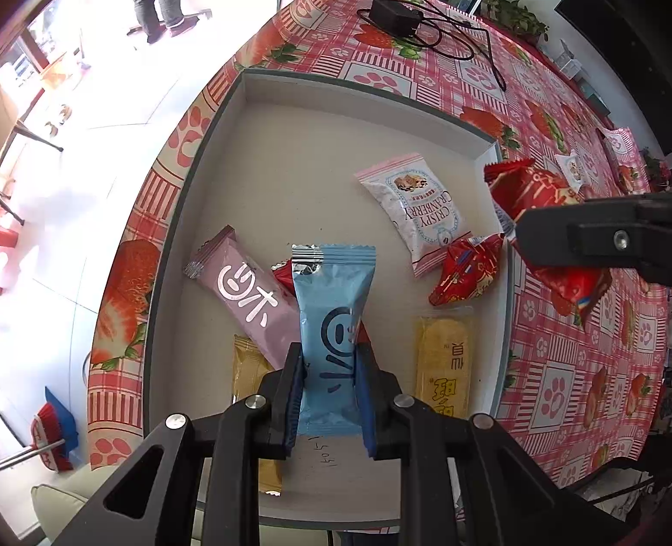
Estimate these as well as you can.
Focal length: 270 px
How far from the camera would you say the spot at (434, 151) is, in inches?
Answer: Estimated at 7.5 in.
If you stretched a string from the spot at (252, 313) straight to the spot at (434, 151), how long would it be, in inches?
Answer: roughly 7.1 in
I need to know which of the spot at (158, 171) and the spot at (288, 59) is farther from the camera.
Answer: The spot at (288, 59) is deeper.
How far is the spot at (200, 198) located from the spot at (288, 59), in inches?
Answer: I'd say 6.8 in.
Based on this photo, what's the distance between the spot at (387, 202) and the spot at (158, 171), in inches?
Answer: Best guess: 5.7 in.
